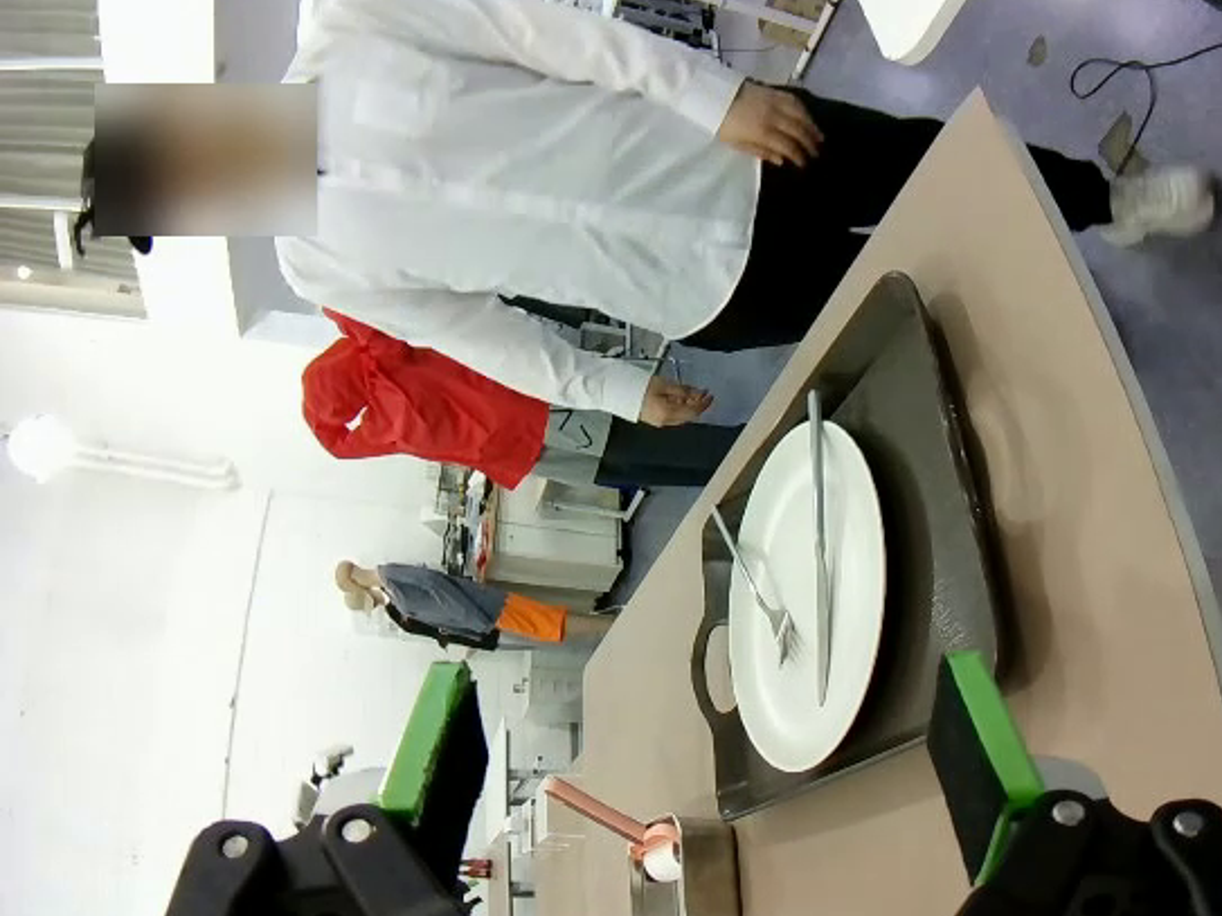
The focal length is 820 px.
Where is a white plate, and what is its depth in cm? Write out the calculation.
Location: (793, 730)
Endpoints: (807, 424), (807, 768)
Apparent span = 768 - 424 = 344 px
Physical span: about 25.4 cm
Depth = focal length * physical span / apparent span = 820 * 25.4 / 344 = 60.5 cm
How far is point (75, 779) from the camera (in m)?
3.788
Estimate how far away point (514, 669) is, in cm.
522.7
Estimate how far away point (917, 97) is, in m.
2.220
